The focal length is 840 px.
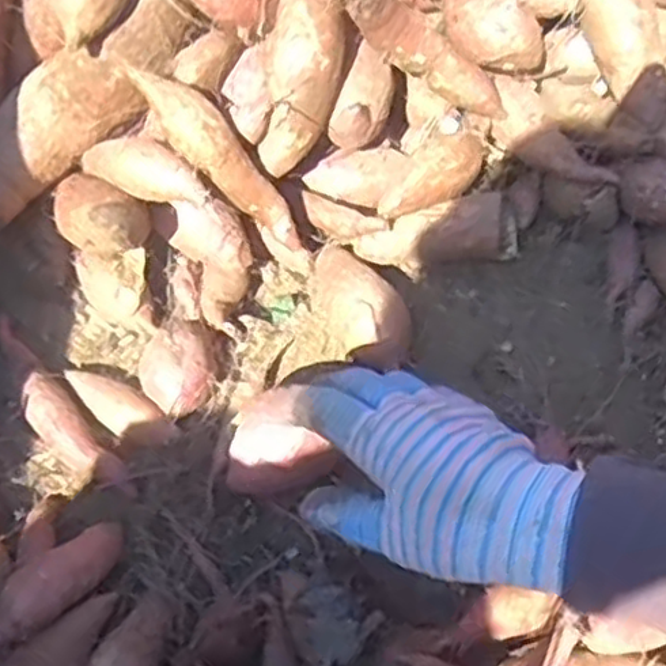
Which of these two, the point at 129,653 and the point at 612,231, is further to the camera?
the point at 612,231

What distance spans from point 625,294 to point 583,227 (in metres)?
0.056

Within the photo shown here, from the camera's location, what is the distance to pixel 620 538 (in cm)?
31.1

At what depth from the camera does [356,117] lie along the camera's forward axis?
0.531 m

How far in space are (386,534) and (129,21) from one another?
35.8 cm

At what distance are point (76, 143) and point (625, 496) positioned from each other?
39.4cm

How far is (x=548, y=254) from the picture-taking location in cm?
60.3

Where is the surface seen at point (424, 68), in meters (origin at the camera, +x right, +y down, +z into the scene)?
(0.064, -0.183, 0.574)

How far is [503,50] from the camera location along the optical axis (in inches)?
21.33

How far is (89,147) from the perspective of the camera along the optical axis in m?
0.537

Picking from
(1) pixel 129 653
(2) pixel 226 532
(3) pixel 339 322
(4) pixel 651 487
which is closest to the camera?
(4) pixel 651 487

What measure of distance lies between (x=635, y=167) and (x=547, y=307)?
11.2 cm

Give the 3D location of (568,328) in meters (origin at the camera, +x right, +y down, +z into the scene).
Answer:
(0.161, -0.003, 0.566)

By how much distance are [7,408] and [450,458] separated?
0.307m

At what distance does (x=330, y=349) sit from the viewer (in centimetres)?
55.5

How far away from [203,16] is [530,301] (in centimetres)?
29.0

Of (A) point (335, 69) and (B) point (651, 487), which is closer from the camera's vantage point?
(B) point (651, 487)

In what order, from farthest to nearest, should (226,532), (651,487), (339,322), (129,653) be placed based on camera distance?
(339,322), (226,532), (129,653), (651,487)

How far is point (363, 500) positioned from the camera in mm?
375

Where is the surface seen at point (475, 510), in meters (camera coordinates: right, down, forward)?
(0.058, 0.072, 0.339)

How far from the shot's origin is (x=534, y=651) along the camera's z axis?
0.420 meters

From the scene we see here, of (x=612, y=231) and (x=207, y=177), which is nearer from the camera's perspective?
(x=207, y=177)

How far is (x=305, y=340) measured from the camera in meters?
0.557
